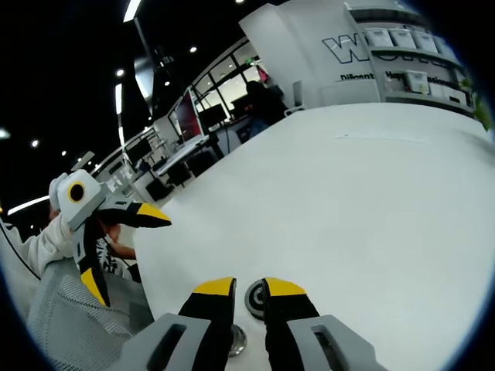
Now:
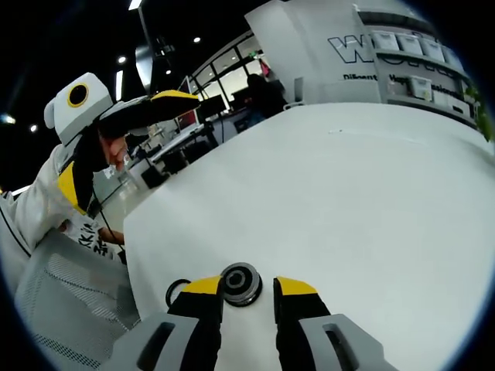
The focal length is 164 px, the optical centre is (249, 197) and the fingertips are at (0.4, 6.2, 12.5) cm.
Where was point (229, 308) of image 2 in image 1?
[252, 321]
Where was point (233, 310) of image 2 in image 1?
[256, 322]
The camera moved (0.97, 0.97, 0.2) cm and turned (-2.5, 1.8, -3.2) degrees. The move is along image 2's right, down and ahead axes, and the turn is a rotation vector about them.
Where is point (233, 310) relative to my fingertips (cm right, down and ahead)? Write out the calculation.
Match in image 1: (256, 322)
Lens distortion: too large to triangulate
Depth by eye ≈ 13.2 cm
Right of the camera ≈ -1.5 cm
Down from the camera ≈ 11.1 cm
Offset = (right, down, depth) − fingertips = (-1.5, 11.1, 13.2) − (0.4, 6.2, 12.5) = (-1.9, 4.9, 0.7) cm
If I closed now, would that point be between the fingertips? no
